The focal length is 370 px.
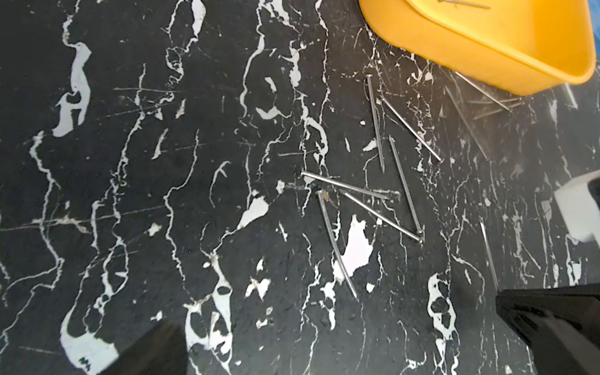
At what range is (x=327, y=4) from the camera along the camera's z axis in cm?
28.4

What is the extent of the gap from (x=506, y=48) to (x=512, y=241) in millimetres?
158

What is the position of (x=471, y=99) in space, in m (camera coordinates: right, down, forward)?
(0.161, -0.077, 0.319)

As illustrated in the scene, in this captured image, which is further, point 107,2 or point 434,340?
point 434,340

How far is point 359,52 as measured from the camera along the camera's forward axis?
0.943 feet

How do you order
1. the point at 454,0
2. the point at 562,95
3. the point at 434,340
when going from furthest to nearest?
the point at 562,95
the point at 454,0
the point at 434,340

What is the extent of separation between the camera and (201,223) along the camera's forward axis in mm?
233

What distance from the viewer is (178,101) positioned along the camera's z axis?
23.8 cm

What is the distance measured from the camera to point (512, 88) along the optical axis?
314 millimetres

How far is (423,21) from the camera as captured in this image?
9.65 inches

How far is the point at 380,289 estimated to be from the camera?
0.863 ft

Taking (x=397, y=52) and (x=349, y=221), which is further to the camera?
(x=397, y=52)

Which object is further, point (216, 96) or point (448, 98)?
point (448, 98)

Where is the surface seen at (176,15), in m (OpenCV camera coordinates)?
(-0.078, -0.105, 0.245)

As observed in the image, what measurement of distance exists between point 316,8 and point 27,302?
9.36 inches

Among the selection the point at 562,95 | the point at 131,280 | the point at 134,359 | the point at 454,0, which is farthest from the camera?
the point at 562,95

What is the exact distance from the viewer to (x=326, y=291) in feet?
0.823

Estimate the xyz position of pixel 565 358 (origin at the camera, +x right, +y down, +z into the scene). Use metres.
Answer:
(0.061, 0.037, 0.082)

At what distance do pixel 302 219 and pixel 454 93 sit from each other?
0.181m

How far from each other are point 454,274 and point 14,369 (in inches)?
10.16

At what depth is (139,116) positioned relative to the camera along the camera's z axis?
0.756 ft

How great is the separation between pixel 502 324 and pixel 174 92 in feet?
0.958

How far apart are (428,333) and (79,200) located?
23.1 cm
